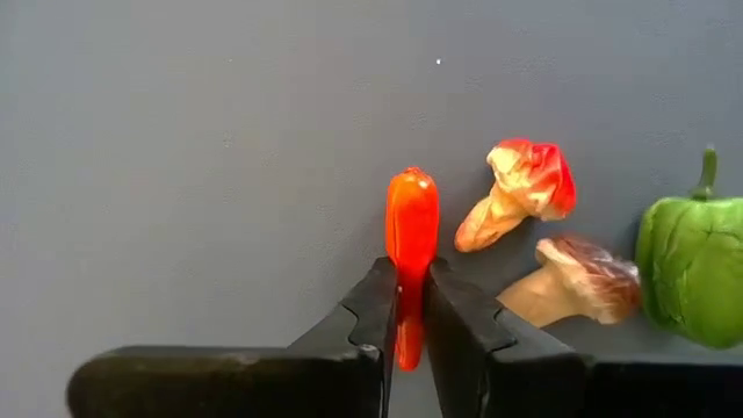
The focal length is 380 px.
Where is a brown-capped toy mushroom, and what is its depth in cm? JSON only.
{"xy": [575, 282], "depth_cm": 8.9}
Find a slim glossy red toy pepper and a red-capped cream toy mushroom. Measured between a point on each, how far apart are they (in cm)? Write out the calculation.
Slim glossy red toy pepper: pixel (411, 232), depth ≈ 9.8 cm
Red-capped cream toy mushroom: pixel (523, 191), depth ≈ 9.0 cm
Gap in the image plane ≈ 2.8 cm
Depth gap = 9.8 - 9.0 = 0.8 cm
Straight-line distance = √(gap in the image plane² + depth gap²) = √(2.8² + 0.8²) = 2.9 cm
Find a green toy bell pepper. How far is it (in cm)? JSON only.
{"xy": [692, 267], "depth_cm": 9.1}
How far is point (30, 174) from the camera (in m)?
0.11
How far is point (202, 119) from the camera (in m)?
0.11
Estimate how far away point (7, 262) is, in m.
0.11
